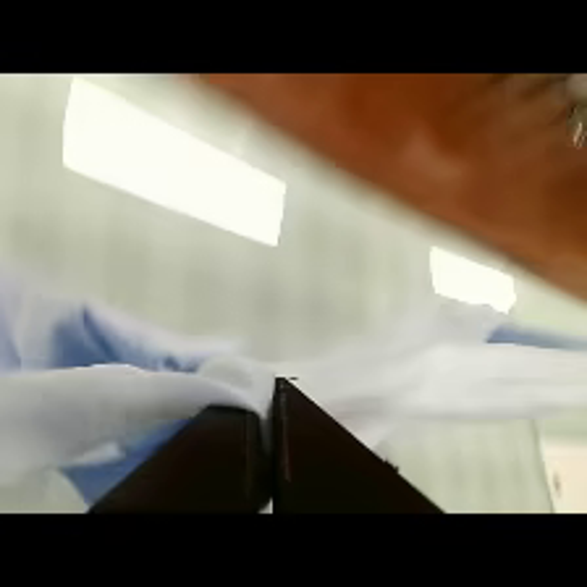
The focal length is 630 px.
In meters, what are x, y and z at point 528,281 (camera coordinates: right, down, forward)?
(0.428, -0.037, 1.058)

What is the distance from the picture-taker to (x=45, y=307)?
45.7 cm

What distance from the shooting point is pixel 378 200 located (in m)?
0.821

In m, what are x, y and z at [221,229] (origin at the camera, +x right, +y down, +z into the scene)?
(-0.050, -0.071, 0.599)

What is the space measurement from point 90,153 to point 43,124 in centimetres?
4.2

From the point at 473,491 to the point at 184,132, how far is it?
0.551 meters

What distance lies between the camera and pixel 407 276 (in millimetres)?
820

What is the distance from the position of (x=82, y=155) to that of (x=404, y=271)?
1.498 ft

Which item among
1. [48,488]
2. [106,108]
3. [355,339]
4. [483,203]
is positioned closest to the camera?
[48,488]

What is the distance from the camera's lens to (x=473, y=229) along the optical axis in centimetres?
96.5

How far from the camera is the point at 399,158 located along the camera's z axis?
33.23 inches

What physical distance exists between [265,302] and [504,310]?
0.498 metres

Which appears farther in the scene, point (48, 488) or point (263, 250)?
point (263, 250)

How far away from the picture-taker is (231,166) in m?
0.625

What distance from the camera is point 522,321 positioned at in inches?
39.31

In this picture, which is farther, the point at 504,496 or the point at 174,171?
the point at 504,496

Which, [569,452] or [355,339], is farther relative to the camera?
[569,452]

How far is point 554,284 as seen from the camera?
1.119 metres

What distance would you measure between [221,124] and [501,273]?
0.572m

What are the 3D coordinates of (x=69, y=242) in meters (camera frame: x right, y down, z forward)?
(-0.157, -0.047, 0.484)

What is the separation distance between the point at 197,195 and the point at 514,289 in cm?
63.4

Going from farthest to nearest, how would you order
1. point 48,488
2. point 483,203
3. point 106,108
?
1. point 483,203
2. point 106,108
3. point 48,488

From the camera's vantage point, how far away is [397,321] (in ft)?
2.537
